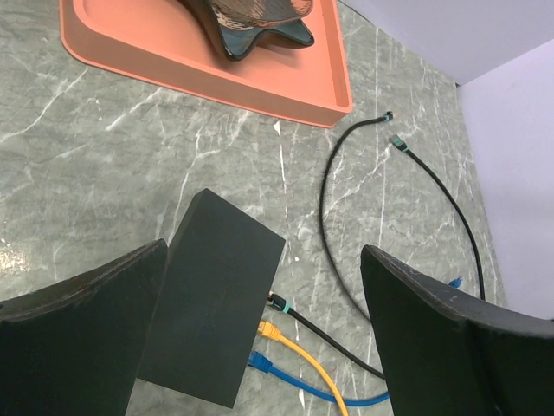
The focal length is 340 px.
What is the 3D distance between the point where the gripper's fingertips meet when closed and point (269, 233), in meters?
0.186

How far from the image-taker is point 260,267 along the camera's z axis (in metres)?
0.320

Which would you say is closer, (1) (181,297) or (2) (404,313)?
(2) (404,313)

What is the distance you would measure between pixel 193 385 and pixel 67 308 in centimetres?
20.9

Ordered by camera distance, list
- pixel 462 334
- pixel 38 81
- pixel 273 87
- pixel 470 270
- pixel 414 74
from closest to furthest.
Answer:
1. pixel 462 334
2. pixel 38 81
3. pixel 273 87
4. pixel 470 270
5. pixel 414 74

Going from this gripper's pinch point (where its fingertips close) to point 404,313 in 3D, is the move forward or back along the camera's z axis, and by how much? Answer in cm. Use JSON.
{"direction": "back", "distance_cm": 5.1}

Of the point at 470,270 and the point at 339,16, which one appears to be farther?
the point at 470,270

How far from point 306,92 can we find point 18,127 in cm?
31.6

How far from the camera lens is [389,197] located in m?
0.530

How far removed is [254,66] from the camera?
0.394 m

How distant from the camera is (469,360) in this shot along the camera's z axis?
65 mm

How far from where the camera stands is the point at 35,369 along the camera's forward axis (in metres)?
0.070

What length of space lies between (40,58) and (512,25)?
822 mm

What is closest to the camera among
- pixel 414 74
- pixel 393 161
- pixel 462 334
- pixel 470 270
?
pixel 462 334

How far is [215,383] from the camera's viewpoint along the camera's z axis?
268 millimetres

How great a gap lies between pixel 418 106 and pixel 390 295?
0.664 metres

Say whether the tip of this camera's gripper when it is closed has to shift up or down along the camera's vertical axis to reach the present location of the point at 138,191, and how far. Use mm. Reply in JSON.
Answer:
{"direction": "up", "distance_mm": 33}

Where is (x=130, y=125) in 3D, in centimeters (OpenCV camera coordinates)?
(-13.0, -7.6, 30.1)

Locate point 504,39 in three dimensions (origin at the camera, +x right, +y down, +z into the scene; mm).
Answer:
(488, -365, 716)

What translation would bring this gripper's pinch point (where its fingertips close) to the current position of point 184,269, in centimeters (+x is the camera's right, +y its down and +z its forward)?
(-6.8, 3.0, 12.4)

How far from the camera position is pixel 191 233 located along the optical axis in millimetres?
285

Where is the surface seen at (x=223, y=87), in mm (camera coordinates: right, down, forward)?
(-54, -127, 349)

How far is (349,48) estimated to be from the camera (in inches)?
22.22

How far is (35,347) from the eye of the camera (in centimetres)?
7.0

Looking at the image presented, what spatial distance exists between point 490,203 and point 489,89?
0.911 ft

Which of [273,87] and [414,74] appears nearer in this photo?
[273,87]

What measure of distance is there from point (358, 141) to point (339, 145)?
52 millimetres
